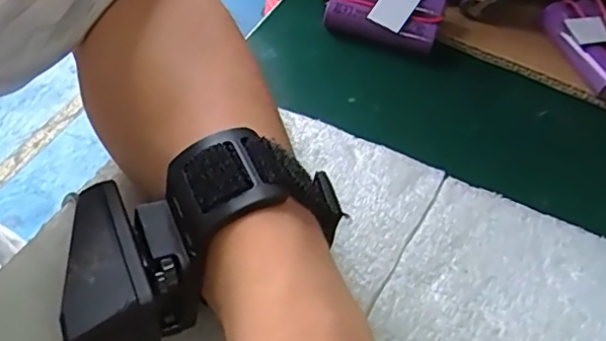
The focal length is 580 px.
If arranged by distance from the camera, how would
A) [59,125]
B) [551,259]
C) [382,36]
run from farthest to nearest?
[59,125]
[382,36]
[551,259]

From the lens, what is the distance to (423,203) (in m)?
0.258

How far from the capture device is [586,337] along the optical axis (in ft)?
0.733

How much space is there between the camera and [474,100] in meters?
0.341

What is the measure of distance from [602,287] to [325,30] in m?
0.200

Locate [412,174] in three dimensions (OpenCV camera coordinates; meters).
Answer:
(0.051, 0.001, 0.269)

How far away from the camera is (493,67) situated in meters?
0.338

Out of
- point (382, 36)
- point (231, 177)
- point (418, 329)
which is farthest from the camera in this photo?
point (382, 36)

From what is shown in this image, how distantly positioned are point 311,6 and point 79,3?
0.509 feet

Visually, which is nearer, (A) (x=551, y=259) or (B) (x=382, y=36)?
(A) (x=551, y=259)

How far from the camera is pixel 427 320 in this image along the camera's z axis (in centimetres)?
22.6

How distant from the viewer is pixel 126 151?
9.19 inches

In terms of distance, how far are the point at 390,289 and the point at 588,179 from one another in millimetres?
182

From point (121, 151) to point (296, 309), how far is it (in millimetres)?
118

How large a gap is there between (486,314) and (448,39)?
7.01 inches

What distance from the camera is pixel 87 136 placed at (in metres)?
1.235

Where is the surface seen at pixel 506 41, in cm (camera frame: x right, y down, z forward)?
(11.8, -7.6, 33.8)

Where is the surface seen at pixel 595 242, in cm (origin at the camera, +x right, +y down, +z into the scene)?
(12.5, 3.0, 25.3)

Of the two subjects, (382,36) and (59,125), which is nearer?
(382,36)

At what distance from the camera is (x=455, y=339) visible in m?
0.222

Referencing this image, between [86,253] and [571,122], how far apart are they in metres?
0.272

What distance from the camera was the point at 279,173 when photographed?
18.5 centimetres

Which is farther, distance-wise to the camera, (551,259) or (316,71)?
(316,71)
